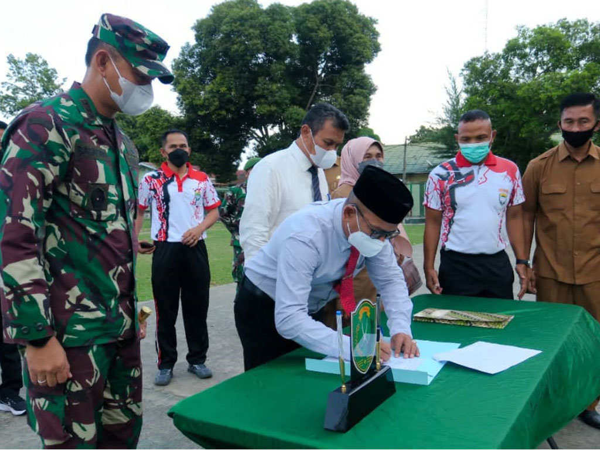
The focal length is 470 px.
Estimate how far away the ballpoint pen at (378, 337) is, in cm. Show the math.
Edge pixels: (378, 295), (378, 370)
Actual span across the line of sight: about 25.4 cm
Span in pixels = 370 - 295 = 75 px
Depth = focal length * actual span / span in pixels = 470 * 25.4 / 75 = 159.2 cm
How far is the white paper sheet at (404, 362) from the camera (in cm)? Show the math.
Edge pixels: (383, 361), (420, 364)
Actual span across the line of sight: about 13.2 cm
Span in pixels = sqrt((420 - 383)^2 + (364 - 361)^2) = 37 px
Depth = focal length * actual span / span in pixels = 470 * 13.2 / 37 = 167.7 cm
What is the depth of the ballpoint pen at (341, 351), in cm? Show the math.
Edge pixels: (338, 310), (343, 392)
Actual span across the line of sight: about 23.5 cm
Span in pixels = sqrt((343 - 338)^2 + (392 - 310)^2) = 82 px
Depth = focal length * actual span / span in pixels = 470 * 23.5 / 82 = 134.7 cm
